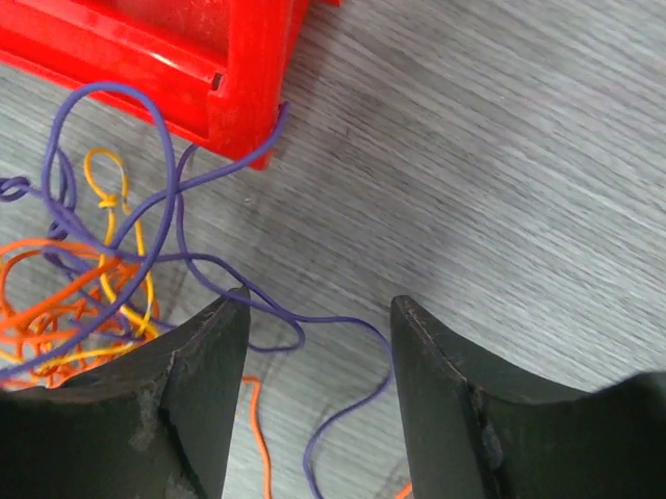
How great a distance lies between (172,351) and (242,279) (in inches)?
2.65

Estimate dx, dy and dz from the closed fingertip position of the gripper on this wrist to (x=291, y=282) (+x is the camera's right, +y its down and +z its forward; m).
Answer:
(-0.009, -0.006, 0.007)

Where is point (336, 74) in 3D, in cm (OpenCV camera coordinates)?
(0.1, -5.5, 14.2)

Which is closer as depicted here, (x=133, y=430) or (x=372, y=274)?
(x=133, y=430)

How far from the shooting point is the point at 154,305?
16.1cm

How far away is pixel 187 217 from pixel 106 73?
0.184 ft

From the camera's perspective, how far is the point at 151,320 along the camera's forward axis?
0.160 meters

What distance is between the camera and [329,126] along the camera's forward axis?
0.145 metres

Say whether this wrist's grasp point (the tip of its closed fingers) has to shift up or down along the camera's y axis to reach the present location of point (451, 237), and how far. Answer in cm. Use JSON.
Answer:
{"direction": "up", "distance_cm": 2.1}

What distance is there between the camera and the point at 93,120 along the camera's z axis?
15.0 cm

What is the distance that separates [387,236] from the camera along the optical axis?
15.1 centimetres

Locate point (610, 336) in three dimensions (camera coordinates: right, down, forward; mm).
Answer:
(94, 30, 153)

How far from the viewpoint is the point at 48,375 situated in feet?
0.497

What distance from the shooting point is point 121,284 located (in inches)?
6.16

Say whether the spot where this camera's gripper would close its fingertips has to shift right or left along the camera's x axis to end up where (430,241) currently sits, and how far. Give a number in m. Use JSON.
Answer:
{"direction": "right", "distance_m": 0.037}

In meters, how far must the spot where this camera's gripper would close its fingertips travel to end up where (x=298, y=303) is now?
0.011

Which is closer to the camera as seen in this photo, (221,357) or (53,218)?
(221,357)

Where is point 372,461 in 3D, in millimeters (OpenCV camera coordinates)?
(15, 80, 169)

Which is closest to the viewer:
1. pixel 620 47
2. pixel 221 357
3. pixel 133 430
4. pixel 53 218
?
pixel 133 430

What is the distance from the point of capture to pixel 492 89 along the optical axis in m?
0.140

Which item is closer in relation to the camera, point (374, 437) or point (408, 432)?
point (408, 432)

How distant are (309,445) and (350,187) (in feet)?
0.320

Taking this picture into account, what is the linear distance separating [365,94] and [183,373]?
0.101 m

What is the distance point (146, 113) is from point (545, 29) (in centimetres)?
11.8

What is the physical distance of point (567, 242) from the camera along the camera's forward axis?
148 mm

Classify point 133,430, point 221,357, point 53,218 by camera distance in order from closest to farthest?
point 133,430 < point 221,357 < point 53,218

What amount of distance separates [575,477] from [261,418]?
0.138m
